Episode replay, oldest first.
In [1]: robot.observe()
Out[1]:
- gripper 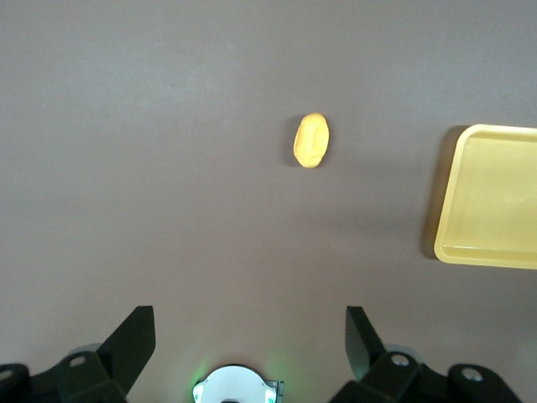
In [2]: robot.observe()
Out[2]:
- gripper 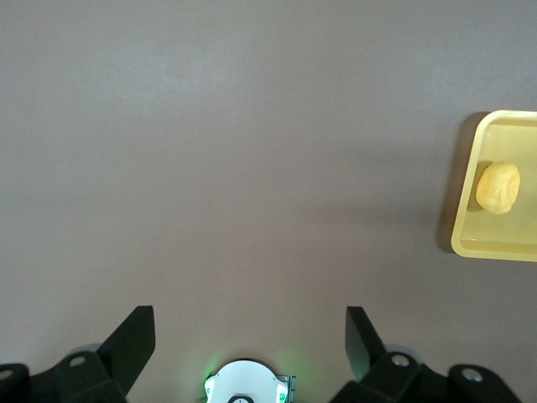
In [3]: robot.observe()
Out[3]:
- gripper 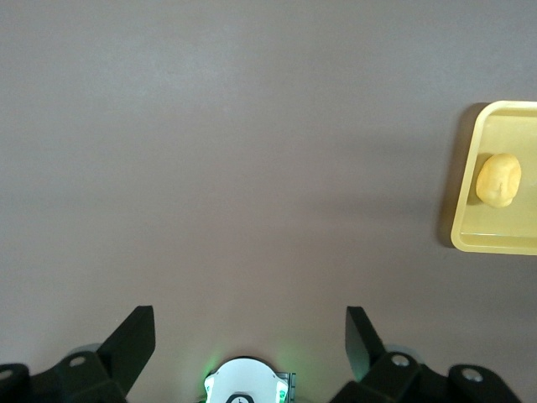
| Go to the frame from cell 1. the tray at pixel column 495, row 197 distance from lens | 606 mm. |
